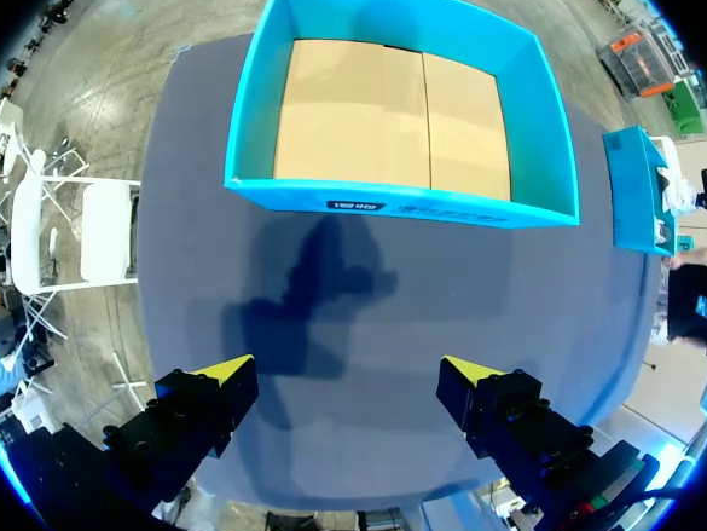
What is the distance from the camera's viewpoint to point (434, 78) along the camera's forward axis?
31.1cm

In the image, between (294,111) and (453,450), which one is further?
(453,450)

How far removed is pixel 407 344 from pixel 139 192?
48.4cm

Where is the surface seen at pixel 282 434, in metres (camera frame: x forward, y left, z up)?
(0.350, 0.119, -0.285)

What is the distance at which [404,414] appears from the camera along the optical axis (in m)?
0.362

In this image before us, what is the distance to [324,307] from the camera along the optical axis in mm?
334

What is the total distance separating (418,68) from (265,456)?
71.7 cm

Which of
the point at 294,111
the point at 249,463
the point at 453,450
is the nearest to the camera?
the point at 294,111

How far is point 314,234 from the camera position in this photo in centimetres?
32.4

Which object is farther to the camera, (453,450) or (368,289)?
(453,450)

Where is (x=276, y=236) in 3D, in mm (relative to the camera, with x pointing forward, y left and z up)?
(320, 100, 38)

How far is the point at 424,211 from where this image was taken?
0.864 ft

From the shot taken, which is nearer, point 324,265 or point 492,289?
point 324,265

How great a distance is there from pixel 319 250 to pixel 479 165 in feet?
0.880

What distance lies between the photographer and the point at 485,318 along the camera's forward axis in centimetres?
35.8

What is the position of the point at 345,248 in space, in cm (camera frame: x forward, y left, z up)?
(32.9, 1.1, 2.2)

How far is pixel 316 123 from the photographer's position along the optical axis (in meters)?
0.305

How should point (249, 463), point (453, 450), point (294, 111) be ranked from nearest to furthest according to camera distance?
point (294, 111) → point (249, 463) → point (453, 450)

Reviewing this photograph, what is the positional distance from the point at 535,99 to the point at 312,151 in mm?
339

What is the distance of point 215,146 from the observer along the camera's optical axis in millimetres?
298

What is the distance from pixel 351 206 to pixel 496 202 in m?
0.145

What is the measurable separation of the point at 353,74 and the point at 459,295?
36.4 centimetres

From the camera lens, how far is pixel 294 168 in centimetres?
30.8
